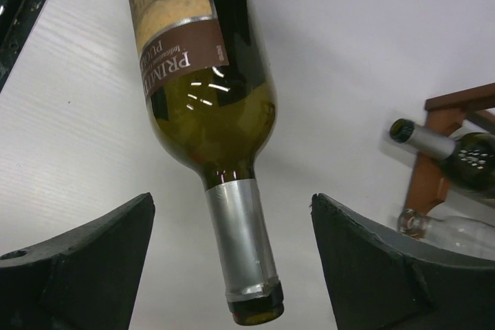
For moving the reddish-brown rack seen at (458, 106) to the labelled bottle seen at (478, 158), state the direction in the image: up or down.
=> down
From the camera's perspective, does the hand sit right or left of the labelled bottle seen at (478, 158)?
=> left
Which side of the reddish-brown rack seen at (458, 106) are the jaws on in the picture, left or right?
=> left
